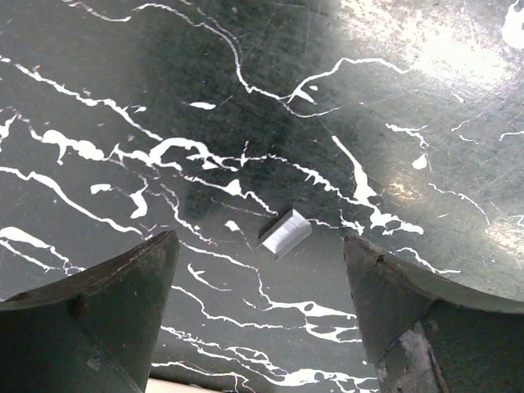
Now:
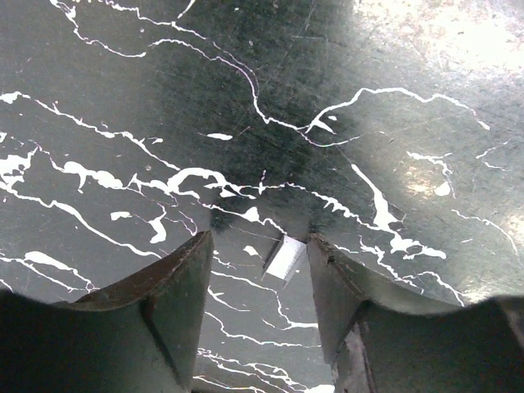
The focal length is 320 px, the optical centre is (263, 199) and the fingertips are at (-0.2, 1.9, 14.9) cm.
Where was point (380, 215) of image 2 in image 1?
[360, 189]
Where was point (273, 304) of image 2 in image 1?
[254, 283]
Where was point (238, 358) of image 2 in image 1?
[219, 341]
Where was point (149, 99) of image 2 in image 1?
[133, 65]
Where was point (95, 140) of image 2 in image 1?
[76, 108]
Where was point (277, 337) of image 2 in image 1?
[258, 319]
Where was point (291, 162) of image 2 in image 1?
[273, 133]
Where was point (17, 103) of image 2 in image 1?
out of view
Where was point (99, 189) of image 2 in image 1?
[79, 160]
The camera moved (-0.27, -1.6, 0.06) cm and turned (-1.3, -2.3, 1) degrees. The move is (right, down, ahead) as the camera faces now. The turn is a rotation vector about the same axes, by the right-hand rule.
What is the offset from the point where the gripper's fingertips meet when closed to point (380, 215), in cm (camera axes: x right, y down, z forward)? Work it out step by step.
Same point in image 1: (360, 189)
Lens distortion: small
Corrected for the turn = (360, 189) rotated by (1.3, 2.3, -1) degrees = (374, 180)
Shift in y = 180 - 215 = -35 px
Pixels from centre = 180 - 199 = -19 px
Depth = (focal length * move down - pixels from centre * move ahead) / shift = (320 * (-1.6) - (-19) * 0.06) / (-35) = (-512 - (-1.14)) / (-35) = -510.86 / (-35) = 14.6 cm
Right of the camera = (x - centre x) * depth / focal length = (380 - 263) * 14.6 / 320 = 5.3 cm
Down from the camera = (y - centre y) * depth / focal length = (215 - 199) * 14.6 / 320 = 0.7 cm
From the fingertips = (right, down, depth) - fingertips = (5.3, 0.7, 14.6) - (-0.2, 1.9, 14.9) = (5.5, -1.2, -0.3) cm
Is that point where the fingertips would close? no
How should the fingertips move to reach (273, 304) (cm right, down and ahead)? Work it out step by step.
Same point in image 1: (254, 283)
Lens distortion: small
Corrected for the turn = (254, 283) rotated by (1.3, 2.3, -1) degrees = (268, 275)
Shift in y = 275 - 304 = -29 px
Pixels from centre = 275 - 199 = 76 px
Depth = (focal length * move down - pixels from centre * move ahead) / shift = (320 * (-1.6) - 76 * 0.06) / (-29) = (-512 - 4.56) / (-29) = -516.56 / (-29) = 17.8 cm
Right of the camera = (x - centre x) * depth / focal length = (273 - 263) * 17.8 / 320 = 0.6 cm
Down from the camera = (y - centre y) * depth / focal length = (304 - 199) * 17.8 / 320 = 5.8 cm
From the fingertips = (right, down, depth) - fingertips = (0.6, 5.8, 17.8) - (-0.2, 1.9, 14.9) = (0.8, 3.9, 2.9) cm
Is that point where the fingertips would close? no
